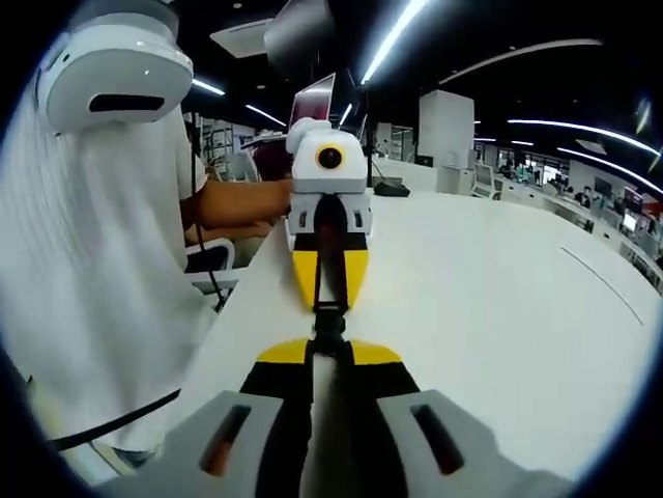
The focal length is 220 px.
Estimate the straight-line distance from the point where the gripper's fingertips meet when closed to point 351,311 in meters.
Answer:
0.04

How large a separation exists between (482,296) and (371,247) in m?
0.15

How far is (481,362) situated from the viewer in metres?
0.11

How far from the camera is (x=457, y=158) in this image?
3745 millimetres

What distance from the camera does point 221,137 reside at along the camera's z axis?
4714 millimetres

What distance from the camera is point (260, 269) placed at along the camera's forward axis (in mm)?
221

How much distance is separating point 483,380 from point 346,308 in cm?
11.5

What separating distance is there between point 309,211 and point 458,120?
16.545 feet

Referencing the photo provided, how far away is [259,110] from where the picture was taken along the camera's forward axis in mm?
4907

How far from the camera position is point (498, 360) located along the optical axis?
108 mm

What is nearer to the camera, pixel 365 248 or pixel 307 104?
pixel 365 248

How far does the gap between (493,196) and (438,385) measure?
3308 millimetres

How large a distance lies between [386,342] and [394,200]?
440mm

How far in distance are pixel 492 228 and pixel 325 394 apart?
1.394 ft

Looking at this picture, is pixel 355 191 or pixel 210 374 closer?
pixel 210 374

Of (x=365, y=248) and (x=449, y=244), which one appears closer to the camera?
(x=365, y=248)

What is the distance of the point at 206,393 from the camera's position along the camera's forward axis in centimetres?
9.1

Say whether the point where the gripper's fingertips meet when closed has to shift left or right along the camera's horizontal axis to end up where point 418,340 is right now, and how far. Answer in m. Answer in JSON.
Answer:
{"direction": "right", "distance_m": 0.049}

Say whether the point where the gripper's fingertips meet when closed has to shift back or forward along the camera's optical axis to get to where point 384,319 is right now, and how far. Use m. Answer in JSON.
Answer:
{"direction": "forward", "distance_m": 0.030}

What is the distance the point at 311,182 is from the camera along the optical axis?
0.21m

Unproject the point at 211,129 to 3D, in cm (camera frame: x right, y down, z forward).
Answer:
(-303.9, -314.8, 446.0)

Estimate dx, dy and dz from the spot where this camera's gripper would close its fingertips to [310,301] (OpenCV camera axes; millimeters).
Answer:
(-27, -17, 40)

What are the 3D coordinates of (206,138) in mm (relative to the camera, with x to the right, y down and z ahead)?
(-3110, -2851, 4415)

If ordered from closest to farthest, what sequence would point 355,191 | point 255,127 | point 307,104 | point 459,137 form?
1. point 355,191
2. point 307,104
3. point 459,137
4. point 255,127

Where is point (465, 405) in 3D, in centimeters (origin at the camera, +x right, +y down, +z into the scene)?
(7.7, 8.7, 8.5)

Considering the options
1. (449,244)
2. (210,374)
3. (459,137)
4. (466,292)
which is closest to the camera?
(210,374)

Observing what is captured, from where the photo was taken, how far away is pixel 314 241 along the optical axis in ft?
0.65
